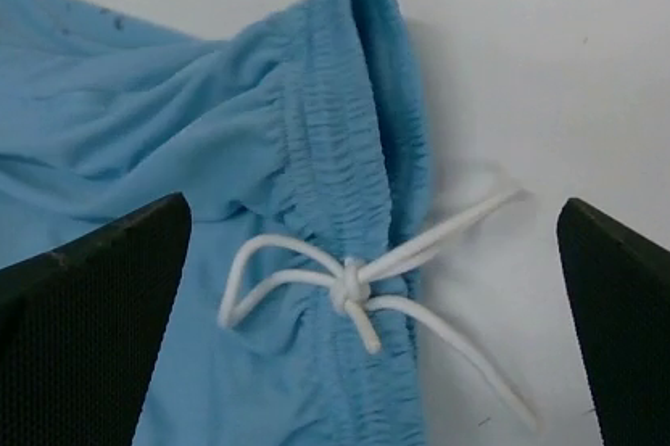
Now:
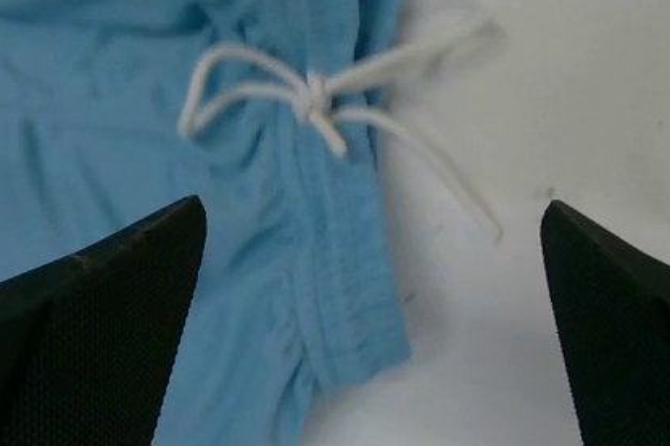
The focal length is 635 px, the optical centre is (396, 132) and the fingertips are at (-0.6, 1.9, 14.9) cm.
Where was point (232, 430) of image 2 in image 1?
out of view
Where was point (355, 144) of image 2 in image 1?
[392, 334]
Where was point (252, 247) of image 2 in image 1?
[290, 442]
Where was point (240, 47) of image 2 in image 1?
[278, 235]
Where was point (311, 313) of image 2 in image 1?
out of view
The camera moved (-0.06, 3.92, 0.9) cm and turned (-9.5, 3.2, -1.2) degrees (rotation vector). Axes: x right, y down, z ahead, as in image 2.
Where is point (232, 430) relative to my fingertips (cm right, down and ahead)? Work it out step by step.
In image 1: out of view, so can't triangulate
Estimated depth ≈ 28.6 cm
Right of the camera ≈ -7.4 cm
Down from the camera ≈ 13.6 cm
Offset = (right, down, depth) - fingertips = (-7.4, 13.6, 28.6) - (-0.6, 1.9, 14.9) = (-6.8, 11.7, 13.7) cm
Between the fingers? no
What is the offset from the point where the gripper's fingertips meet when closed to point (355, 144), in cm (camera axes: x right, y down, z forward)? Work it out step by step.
In image 1: (392, 334)
Lens distortion: small
Without the rotation = (392, 334) rotated by (9.5, -3.2, 1.2) degrees = (354, 223)
Shift in y = 223 - 144 = 79 px
Pixels from centre = 223 - 132 = 91 px
Depth = (focal length × move down - pixels from centre × move ahead) / shift = (635 × 3.92 - 91 × 0.9) / 79 = (2489.2 - 81.9) / 79 = 2407.3 / 79 = 30.5 cm
Right of the camera = (x - centre x) × depth / focal length = (355 - 396) × 30.5 / 635 = -2.0 cm
Down from the camera = (y - centre y) × depth / focal length = (144 - 132) × 30.5 / 635 = 0.6 cm
Offset = (right, down, depth) - fingertips = (-2.0, 0.6, 30.5) - (-0.6, 1.9, 14.9) = (-1.4, -1.3, 15.6) cm
Between the fingers? no
